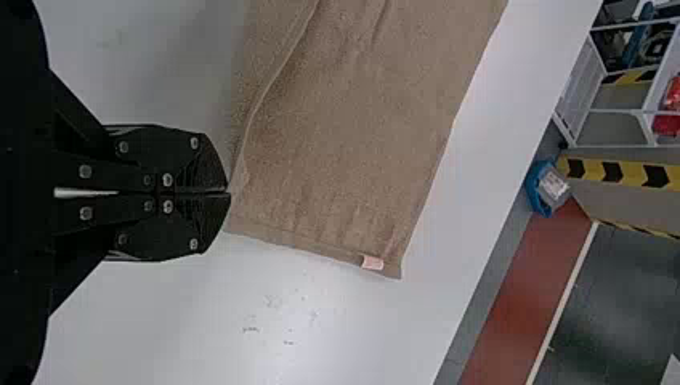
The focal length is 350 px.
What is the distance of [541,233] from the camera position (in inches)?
88.00

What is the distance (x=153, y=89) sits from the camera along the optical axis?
0.860 feet

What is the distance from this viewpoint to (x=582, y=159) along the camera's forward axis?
82.00 inches

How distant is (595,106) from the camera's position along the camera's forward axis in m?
2.183

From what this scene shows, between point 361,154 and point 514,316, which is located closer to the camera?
point 361,154

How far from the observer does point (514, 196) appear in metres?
0.547

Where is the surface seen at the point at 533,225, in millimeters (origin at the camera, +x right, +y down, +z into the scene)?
(1172, 214, 2159)

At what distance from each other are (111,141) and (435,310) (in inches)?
17.91

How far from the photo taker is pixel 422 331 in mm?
478

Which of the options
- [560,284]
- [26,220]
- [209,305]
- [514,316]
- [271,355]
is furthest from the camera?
[560,284]

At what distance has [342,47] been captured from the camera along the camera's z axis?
0.334 m

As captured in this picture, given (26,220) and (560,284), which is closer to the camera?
(26,220)

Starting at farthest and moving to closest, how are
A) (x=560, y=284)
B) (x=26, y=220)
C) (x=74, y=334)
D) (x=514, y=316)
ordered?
(x=560, y=284)
(x=514, y=316)
(x=74, y=334)
(x=26, y=220)

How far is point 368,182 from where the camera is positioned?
15.09 inches

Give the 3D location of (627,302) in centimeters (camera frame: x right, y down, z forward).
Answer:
(278.0, 109.6, 339.4)

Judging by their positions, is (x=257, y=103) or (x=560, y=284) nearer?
(x=257, y=103)

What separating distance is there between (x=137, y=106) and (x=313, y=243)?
0.197 m

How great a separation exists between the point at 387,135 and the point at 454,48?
0.147m

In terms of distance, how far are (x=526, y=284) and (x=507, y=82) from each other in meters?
2.119

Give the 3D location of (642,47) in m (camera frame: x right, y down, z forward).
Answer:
(1.857, -0.899, 2.162)

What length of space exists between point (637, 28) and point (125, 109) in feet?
9.573

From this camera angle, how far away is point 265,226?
328mm

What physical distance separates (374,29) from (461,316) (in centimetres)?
41.6
